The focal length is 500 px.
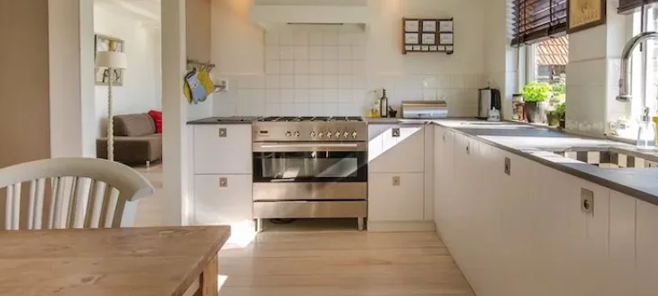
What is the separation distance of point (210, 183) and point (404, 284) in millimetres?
1730

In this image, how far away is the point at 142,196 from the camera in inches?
48.7

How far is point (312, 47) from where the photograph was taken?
4207 millimetres

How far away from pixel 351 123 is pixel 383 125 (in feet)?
0.77

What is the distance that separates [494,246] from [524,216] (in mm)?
411

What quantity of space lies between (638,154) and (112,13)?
24.6 ft

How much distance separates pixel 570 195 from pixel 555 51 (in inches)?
84.7

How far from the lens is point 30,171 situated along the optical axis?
1.31m

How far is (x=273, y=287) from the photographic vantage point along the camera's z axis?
108 inches

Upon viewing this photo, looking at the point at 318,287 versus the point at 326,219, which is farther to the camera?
the point at 326,219

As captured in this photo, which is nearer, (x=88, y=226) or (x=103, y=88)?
(x=88, y=226)

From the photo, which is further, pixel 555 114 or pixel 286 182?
pixel 286 182

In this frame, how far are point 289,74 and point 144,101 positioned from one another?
5200 mm

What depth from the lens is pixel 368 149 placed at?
371 centimetres

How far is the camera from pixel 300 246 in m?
3.45

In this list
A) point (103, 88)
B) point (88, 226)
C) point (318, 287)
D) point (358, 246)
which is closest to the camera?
point (88, 226)

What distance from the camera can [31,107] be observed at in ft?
7.44

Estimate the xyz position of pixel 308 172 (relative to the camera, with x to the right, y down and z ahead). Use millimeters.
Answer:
(-148, 179, 3757)

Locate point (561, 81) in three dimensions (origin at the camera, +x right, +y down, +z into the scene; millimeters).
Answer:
(1545, -438, 3198)

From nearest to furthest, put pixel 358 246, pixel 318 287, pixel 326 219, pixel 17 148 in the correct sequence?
pixel 17 148, pixel 318 287, pixel 358 246, pixel 326 219

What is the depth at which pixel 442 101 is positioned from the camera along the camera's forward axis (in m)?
4.20

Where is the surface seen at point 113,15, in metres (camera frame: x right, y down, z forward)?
(-3.23, -2.00, 7.57)

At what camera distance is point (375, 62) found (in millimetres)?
4230
